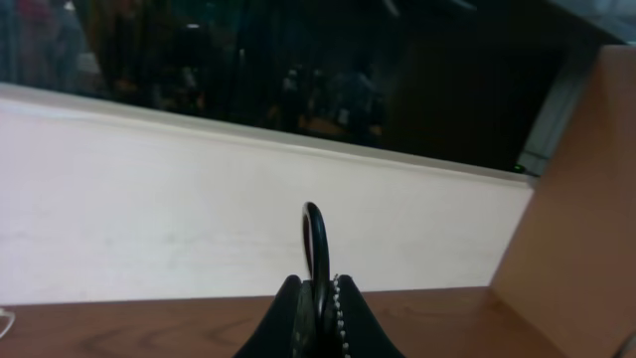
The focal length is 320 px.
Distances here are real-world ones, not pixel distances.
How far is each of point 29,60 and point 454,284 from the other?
3.641 ft

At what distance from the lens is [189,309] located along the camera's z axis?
64.9cm

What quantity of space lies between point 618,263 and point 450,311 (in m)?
0.399

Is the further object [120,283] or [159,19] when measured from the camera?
[120,283]

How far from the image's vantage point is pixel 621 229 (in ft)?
2.450

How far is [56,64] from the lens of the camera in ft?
1.724

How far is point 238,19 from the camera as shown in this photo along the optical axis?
59.1 centimetres

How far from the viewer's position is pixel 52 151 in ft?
1.622

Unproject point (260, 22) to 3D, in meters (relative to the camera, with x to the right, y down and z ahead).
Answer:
(-0.112, -0.295, 0.604)

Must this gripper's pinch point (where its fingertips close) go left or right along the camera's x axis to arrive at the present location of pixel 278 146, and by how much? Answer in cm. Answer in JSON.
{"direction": "left", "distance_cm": 7.9}

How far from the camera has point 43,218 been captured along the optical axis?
1.722ft

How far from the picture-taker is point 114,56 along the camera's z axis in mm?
550

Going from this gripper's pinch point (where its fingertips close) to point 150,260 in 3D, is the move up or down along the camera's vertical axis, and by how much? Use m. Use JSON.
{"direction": "down", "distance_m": 0.121}

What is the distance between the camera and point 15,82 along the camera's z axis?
1.681 feet

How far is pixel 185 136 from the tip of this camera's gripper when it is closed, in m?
0.524

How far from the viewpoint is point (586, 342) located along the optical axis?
78.5 centimetres

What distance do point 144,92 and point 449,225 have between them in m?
0.777

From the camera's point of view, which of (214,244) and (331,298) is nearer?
(331,298)

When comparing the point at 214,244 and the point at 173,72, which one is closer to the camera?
the point at 173,72

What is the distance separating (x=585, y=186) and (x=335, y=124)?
2.204ft

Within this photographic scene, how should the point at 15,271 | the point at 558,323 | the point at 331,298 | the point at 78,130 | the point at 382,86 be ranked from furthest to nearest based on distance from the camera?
1. the point at 558,323
2. the point at 382,86
3. the point at 15,271
4. the point at 78,130
5. the point at 331,298

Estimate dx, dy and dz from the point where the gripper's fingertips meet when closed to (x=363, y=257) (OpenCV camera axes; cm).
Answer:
(10.6, 15.8, 70.4)

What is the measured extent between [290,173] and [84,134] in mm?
347

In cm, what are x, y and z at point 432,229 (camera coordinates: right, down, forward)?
(29.6, 13.1, 85.0)

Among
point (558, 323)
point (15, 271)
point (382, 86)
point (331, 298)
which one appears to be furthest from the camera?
point (558, 323)

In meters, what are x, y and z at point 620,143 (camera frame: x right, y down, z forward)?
(0.716, -0.085, 0.763)

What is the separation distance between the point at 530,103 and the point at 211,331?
0.977m
